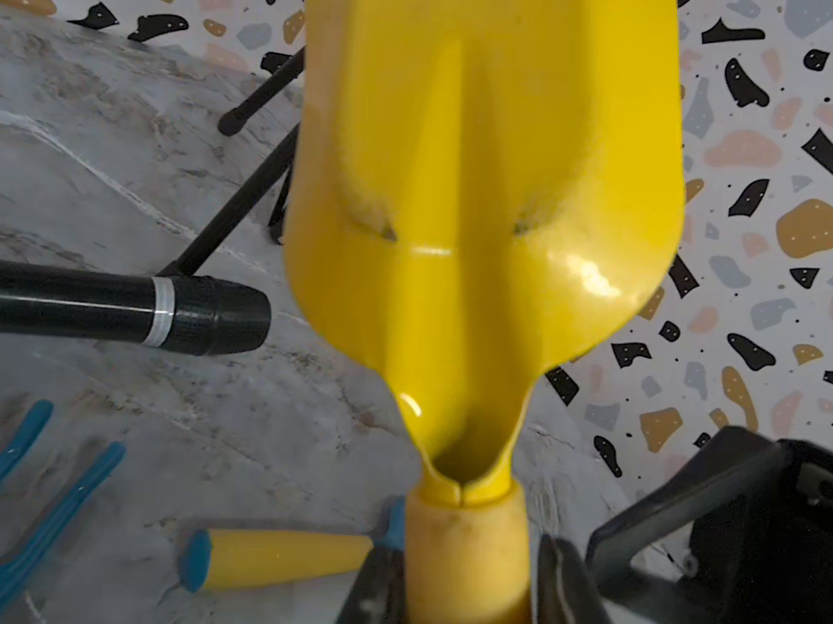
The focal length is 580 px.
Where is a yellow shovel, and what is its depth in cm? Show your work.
Pixel: (482, 220)
Edges: (299, 302), (636, 310)
Span in pixels = √((636 - 299)² + (310 - 302)²) = 337 px
True span ≈ 4.5 cm
Distance from the camera = focal length × true span / span in pixels = 580 × 4.5 / 337 = 7.7 cm
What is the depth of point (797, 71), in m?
0.605
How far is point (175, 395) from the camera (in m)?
0.328
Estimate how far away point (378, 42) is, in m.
0.080
